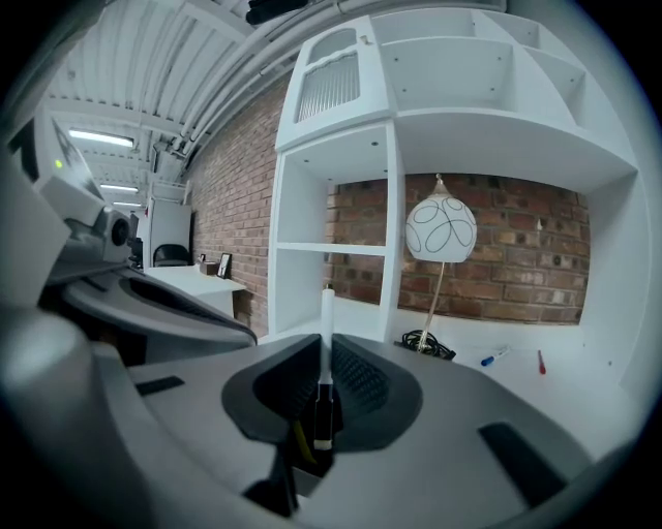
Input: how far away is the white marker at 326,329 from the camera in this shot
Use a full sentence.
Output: From the viewpoint of this photo, the white marker at 326,329 is 109 millimeters away.
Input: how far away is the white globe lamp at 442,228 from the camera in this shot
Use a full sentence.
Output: From the viewpoint of this photo, the white globe lamp at 442,228 is 209 millimeters away.
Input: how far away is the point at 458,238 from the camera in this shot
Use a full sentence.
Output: From the viewpoint of this photo, the point at 458,238 is 201 millimeters away.
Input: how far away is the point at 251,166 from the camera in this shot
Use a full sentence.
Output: From the viewpoint of this photo, the point at 251,166 is 967 millimeters away.
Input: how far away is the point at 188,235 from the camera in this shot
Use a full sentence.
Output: From the viewpoint of this photo, the point at 188,235 is 1634 millimeters away.
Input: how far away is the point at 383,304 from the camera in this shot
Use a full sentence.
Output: From the viewpoint of this photo, the point at 383,304 is 246 millimeters away.
